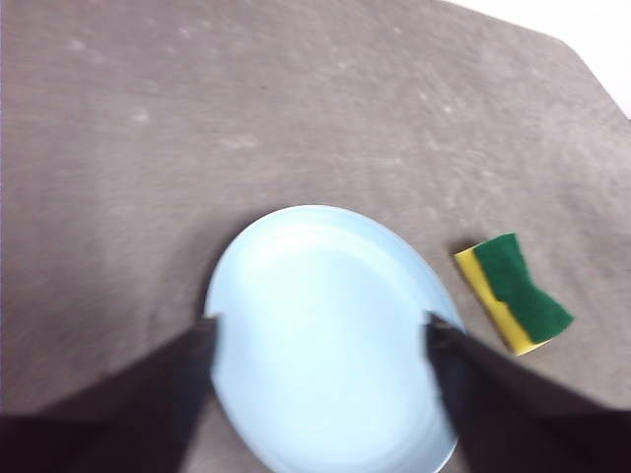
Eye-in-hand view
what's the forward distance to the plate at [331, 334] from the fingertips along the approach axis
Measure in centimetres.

16.3

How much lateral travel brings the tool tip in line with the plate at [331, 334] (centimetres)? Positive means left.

-0.6

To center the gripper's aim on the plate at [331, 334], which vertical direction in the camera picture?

down

